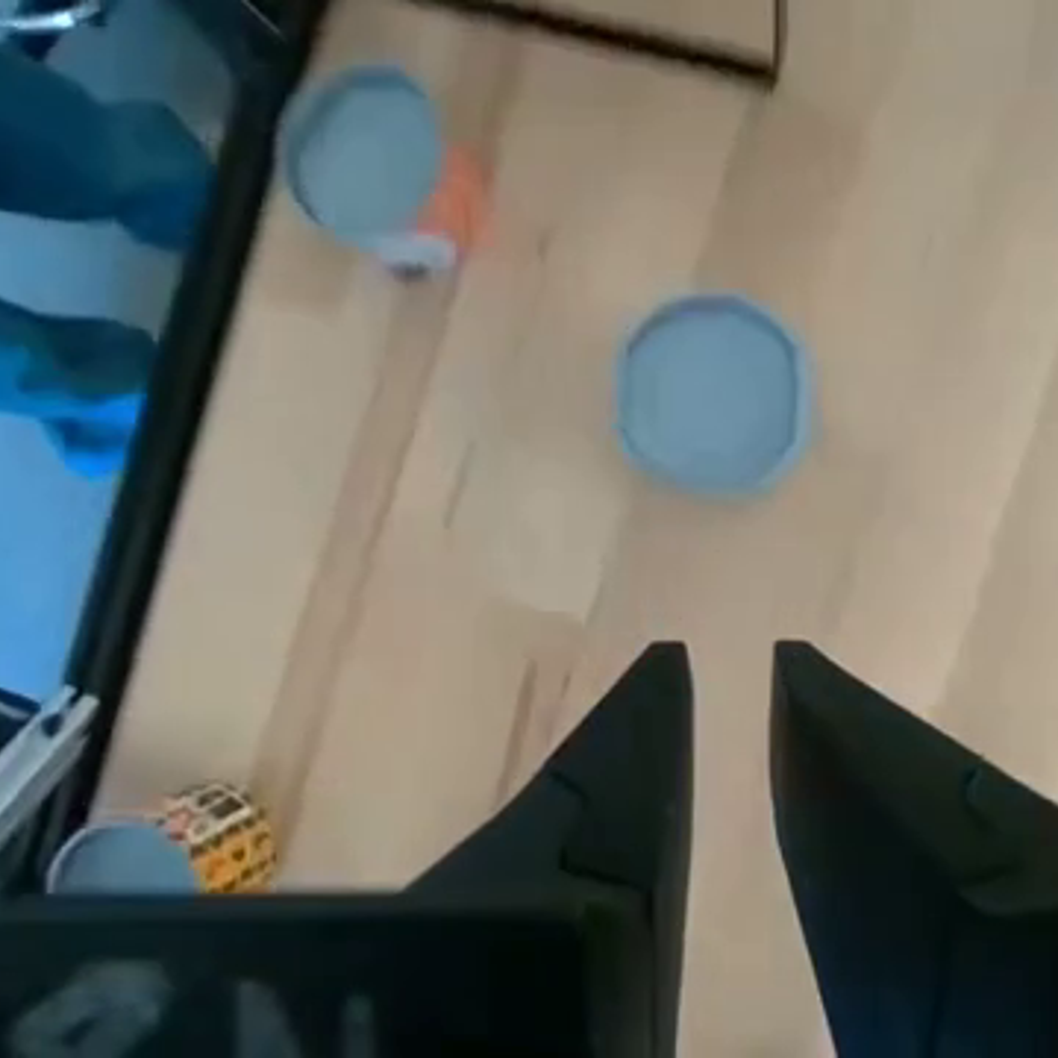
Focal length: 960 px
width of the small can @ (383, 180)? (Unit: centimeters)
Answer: 5.6 cm
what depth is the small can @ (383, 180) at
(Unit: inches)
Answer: 13.5 in
